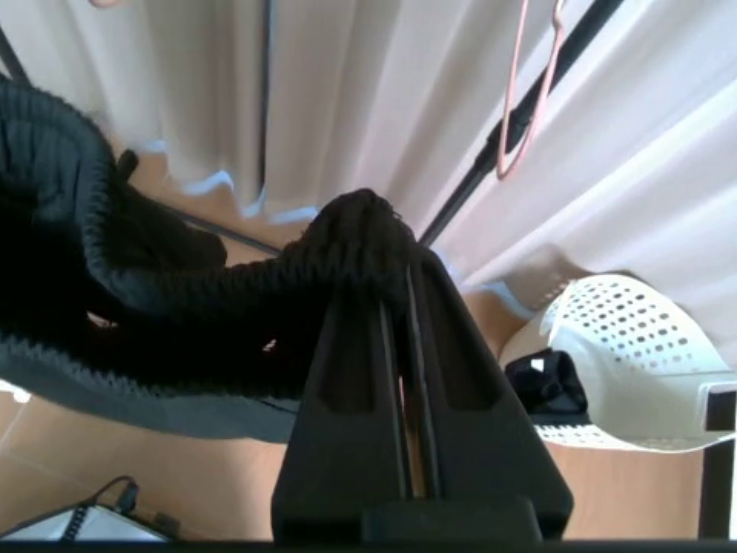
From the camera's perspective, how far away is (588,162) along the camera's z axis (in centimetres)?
86.2

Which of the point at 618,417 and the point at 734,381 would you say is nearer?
the point at 734,381

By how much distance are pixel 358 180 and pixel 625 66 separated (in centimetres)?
55.1

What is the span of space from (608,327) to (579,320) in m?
0.073

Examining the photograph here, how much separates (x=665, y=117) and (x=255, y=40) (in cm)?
63.9

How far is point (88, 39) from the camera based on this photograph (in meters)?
0.997

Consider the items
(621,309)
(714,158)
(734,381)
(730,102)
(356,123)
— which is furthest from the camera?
(621,309)

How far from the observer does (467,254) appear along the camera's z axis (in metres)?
1.298

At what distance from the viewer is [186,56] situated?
0.956m

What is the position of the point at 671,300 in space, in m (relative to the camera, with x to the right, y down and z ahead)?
(0.701, 0.055, 1.174)

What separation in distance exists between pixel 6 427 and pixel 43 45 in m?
0.871

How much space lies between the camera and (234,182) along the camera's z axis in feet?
4.322

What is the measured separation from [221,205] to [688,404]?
125.8 centimetres

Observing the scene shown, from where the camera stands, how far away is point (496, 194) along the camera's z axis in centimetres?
110.0

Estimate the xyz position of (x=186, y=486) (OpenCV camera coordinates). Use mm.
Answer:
(-413, 475, 1114)

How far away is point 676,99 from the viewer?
69.4 cm

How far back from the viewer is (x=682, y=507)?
1346mm

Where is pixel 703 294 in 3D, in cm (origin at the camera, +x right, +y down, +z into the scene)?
(72.9, 3.8, 110.5)

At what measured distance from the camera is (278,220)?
1.390 metres

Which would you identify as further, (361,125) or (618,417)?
(618,417)

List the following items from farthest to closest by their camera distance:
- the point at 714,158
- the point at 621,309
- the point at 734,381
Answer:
1. the point at 621,309
2. the point at 734,381
3. the point at 714,158

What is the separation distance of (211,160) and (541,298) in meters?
0.943
